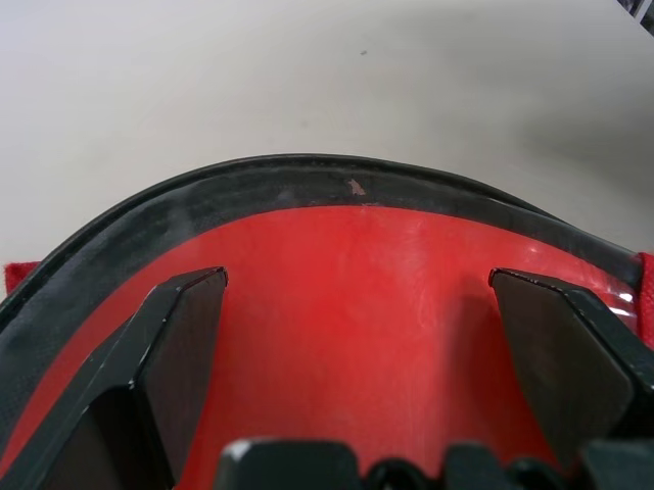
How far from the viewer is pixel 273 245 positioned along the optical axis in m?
0.120

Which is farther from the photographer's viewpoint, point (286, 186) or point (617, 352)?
point (286, 186)

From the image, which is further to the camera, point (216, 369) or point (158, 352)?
point (216, 369)

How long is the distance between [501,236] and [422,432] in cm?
6.3

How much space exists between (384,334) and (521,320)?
3.3 centimetres

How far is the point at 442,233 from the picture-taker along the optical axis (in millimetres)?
123

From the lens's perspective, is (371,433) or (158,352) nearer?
(158,352)

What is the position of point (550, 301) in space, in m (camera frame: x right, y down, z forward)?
(0.042, 0.010, 0.076)

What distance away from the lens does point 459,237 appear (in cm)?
12.2

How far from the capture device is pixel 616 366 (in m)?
0.062

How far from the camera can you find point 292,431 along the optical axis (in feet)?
0.289

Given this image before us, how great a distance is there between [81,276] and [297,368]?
0.209ft

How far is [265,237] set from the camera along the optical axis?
0.122m

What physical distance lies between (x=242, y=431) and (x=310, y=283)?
0.135 feet

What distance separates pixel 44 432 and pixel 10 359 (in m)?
0.057

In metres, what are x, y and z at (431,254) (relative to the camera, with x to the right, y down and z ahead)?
(0.031, 0.002, 0.119)

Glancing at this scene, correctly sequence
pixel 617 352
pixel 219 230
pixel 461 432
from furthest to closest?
1. pixel 219 230
2. pixel 461 432
3. pixel 617 352

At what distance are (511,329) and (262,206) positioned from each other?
80 mm

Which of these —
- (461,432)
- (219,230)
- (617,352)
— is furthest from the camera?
(219,230)

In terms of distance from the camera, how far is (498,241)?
0.120m

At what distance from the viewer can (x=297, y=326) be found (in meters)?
0.105

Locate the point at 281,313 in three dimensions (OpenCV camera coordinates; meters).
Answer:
(-0.012, 0.018, 0.107)

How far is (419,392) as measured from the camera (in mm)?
96
